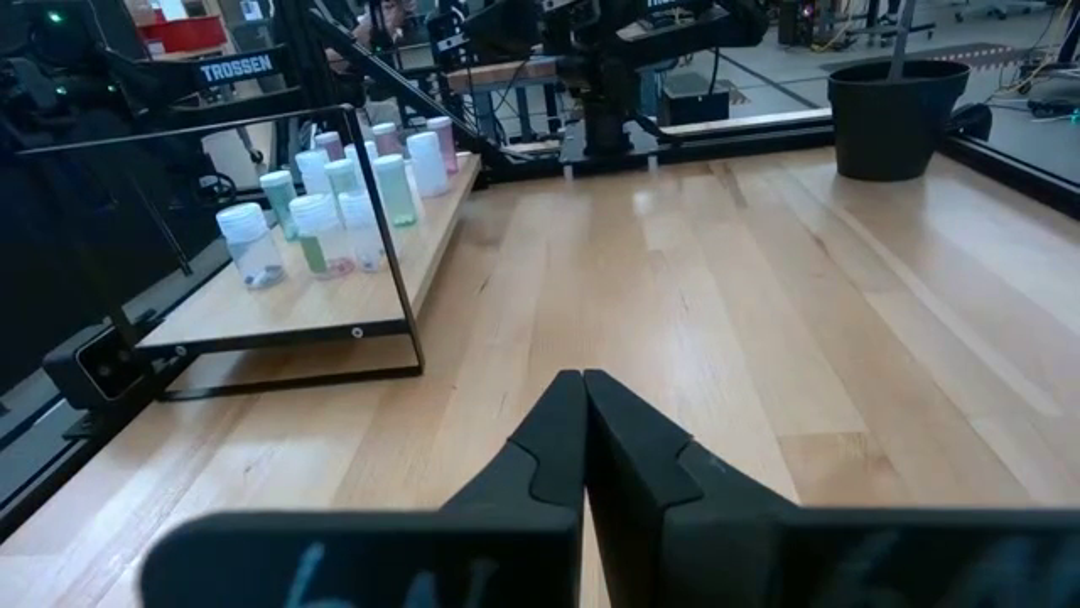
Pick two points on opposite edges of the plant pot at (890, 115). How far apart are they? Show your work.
Actual size ≈ 9.9 cm
Edge pixels: (899, 81), (899, 179)
Size in the image = 179 − 81 = 98 px
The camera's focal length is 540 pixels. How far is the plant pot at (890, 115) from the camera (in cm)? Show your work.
Distance from the camera = focal length × actual size ÷ size in the image = 540 × 9.9 ÷ 98 = 54.6 cm
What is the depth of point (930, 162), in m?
0.581
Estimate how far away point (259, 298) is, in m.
0.417
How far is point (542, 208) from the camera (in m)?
0.627
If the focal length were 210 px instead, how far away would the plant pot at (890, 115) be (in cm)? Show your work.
Distance from the camera = focal length × actual size ÷ size in the image = 210 × 9.9 ÷ 98 = 21.2 cm
